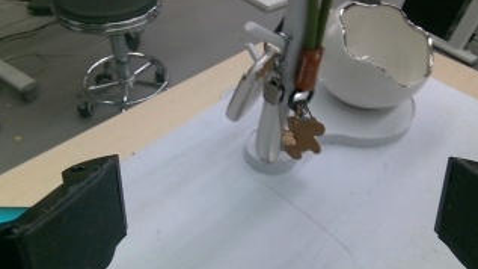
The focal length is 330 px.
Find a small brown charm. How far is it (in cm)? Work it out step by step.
Location: (306, 127)
Edge pixels: (284, 134), (317, 141)
Apparent span = sqrt((317 - 284)^2 + (141 - 134)^2) = 34 px
Real span: about 3.1 cm
Depth = focal length * real span / apparent span = 330 * 3.1 / 34 = 30.1 cm
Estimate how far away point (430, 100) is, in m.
0.44
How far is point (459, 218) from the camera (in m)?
0.09
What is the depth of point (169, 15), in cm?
184.7
